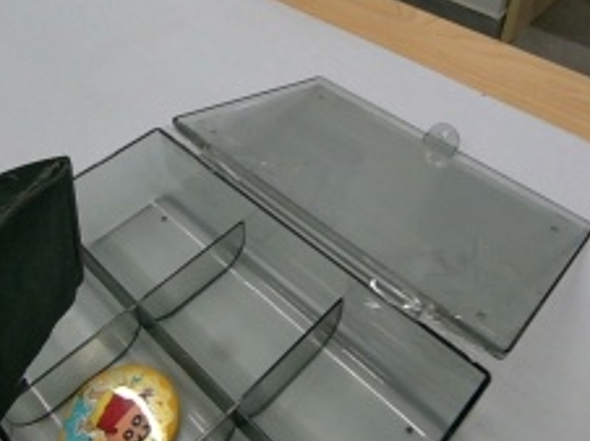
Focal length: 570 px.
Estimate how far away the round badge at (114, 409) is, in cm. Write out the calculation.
Physical size ≈ 4.1 cm
Edge pixels: (71, 409), (178, 409)
Apparent size = 178 − 71 = 107 px
Depth = focal length × physical size / apparent size = 570 × 4.1 / 107 = 21.8 cm
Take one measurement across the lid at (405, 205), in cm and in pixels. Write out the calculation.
Physical size ≈ 18.0 cm
Edge pixels: (248, 96), (542, 300)
Apparent size = √((542 − 248)² + (300 − 96)²) = 358 px
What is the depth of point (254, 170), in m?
0.258
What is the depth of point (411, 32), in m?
0.453
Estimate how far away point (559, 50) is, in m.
1.490
